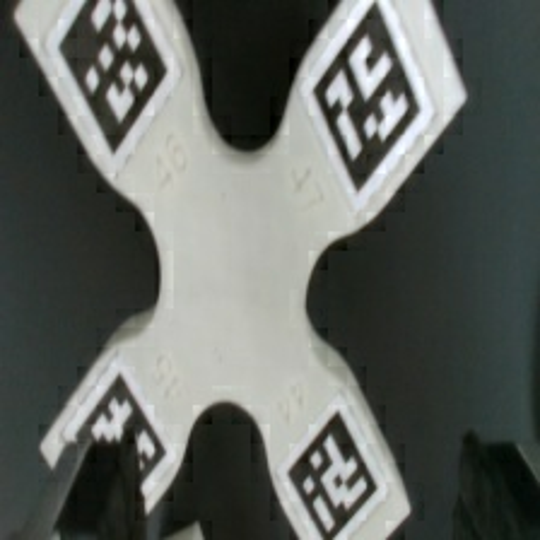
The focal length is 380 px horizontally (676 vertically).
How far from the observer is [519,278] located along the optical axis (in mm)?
144

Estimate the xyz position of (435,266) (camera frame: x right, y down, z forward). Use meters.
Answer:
(0.061, 0.000, 0.144)

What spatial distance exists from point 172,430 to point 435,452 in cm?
10.7

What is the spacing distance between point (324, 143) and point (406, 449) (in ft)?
0.31

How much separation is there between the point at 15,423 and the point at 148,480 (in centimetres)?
7.8

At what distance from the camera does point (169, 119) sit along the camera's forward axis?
0.10 metres

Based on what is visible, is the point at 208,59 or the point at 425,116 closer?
the point at 425,116

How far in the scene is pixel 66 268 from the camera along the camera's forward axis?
144mm

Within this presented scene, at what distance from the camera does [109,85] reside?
9.6cm

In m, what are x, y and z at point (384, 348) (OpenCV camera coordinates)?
(0.044, 0.018, 0.150)

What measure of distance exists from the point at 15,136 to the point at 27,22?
5.4 centimetres

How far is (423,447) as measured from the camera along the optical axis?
0.516ft

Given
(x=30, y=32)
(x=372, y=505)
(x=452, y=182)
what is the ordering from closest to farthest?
(x=30, y=32) < (x=372, y=505) < (x=452, y=182)

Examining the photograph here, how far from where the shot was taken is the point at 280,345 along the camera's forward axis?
108 mm

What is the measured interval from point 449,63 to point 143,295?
11.2 cm

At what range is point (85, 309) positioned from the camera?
0.482 ft

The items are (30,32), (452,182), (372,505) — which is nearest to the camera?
(30,32)

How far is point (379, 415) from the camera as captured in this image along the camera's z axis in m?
0.15

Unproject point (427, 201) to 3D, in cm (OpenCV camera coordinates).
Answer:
(5.6, -1.3, 14.0)

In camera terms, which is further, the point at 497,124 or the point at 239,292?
the point at 497,124

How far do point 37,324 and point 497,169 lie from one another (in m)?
0.18

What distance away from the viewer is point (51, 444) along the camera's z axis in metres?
0.12

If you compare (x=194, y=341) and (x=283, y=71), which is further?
(x=283, y=71)
